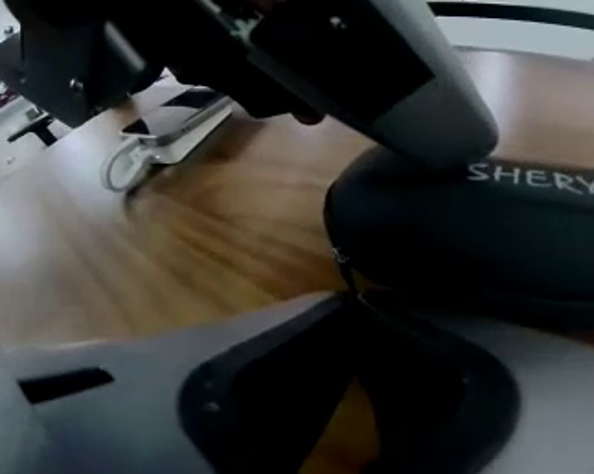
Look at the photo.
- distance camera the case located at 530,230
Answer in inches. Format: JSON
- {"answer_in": 2.5}
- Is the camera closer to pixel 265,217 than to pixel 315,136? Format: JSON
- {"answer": true}
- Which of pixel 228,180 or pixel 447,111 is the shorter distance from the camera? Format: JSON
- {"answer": "pixel 447,111"}
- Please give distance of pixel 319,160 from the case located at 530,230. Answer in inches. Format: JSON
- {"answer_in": 6.2}
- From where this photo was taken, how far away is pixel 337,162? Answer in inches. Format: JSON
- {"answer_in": 7.7}
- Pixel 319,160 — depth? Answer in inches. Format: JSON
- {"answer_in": 7.9}
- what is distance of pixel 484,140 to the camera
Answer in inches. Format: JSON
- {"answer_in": 3.0}
